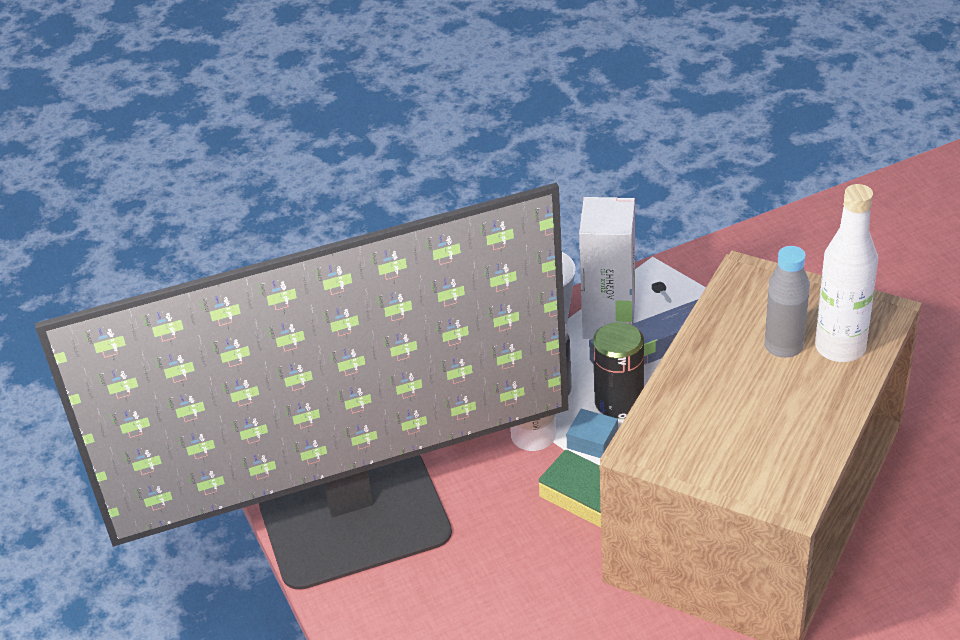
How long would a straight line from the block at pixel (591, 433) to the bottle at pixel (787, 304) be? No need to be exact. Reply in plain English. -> Best guess: 1 ft.
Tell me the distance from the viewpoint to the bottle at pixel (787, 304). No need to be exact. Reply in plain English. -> About 6 ft.
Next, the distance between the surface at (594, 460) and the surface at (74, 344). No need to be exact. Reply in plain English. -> My estimate is 2 ft.
